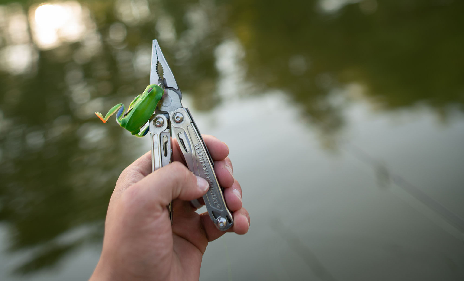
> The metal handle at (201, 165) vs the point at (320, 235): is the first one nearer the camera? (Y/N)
Y
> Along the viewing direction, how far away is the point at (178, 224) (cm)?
That's 32.9 centimeters.
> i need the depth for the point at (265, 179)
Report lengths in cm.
Close to 45.4 centimeters.
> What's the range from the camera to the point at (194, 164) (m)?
About 0.318 meters.
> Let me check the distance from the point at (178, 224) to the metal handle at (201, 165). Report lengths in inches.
~2.0 inches
